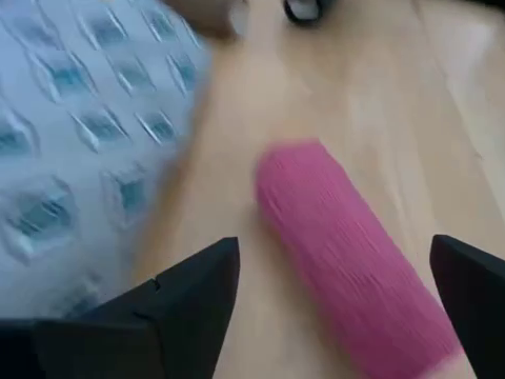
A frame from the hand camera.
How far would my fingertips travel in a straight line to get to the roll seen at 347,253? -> Approx. 1.7 centimeters.
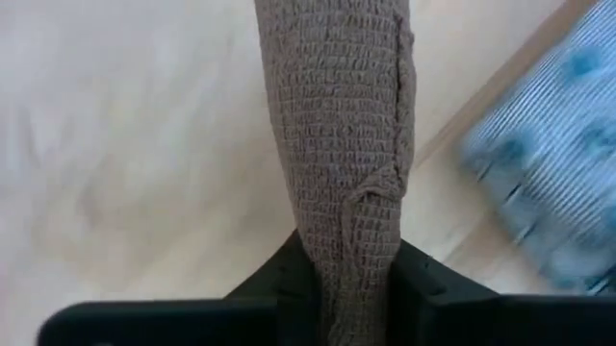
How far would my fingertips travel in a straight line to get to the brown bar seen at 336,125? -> Approx. 4.7 centimeters.
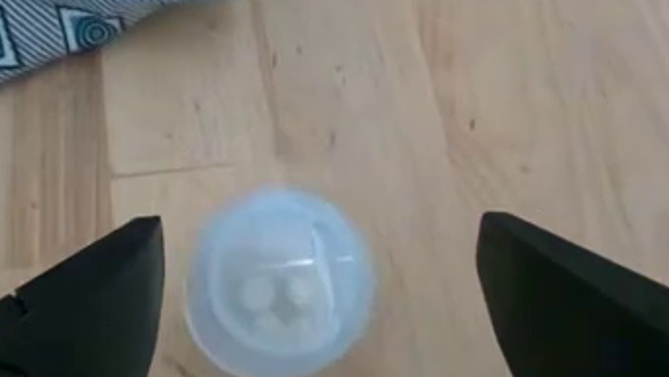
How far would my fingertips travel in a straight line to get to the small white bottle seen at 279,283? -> Approx. 1.0 centimeters.
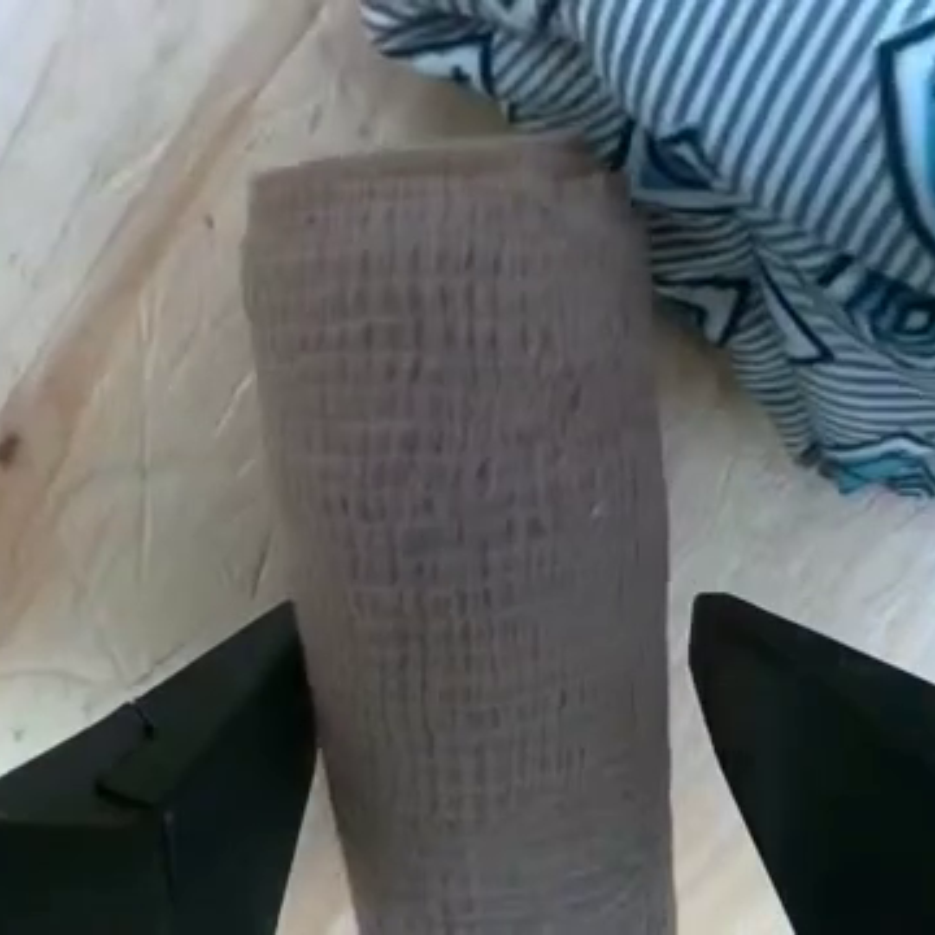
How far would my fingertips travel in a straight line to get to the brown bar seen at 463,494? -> Approx. 3.4 centimeters.
